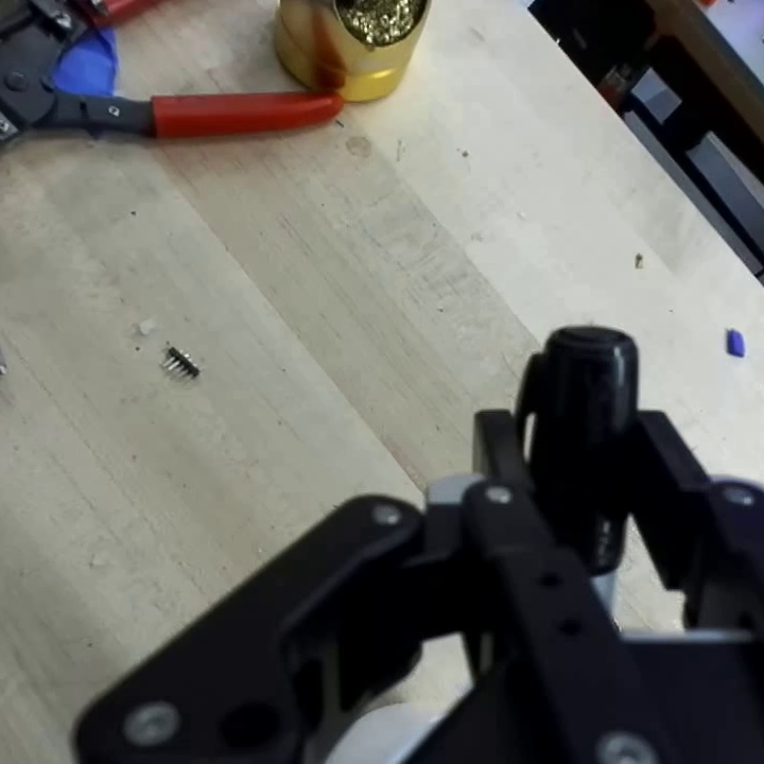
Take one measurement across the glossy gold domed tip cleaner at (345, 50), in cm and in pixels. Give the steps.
Actual size ≈ 6.5 cm
Endpoints: (276, 50), (413, 50)
Size in the image = 413 - 276 = 137 px
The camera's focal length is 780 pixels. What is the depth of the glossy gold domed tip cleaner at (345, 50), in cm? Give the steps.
Depth = focal length × actual size / size in the image = 780 × 6.5 / 137 = 37.0 cm
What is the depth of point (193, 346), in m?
0.316
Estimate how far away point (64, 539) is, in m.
0.280
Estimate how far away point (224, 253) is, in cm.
33.3
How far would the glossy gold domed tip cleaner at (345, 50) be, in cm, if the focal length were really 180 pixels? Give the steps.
Depth = focal length × actual size / size in the image = 180 × 6.5 / 137 = 8.5 cm
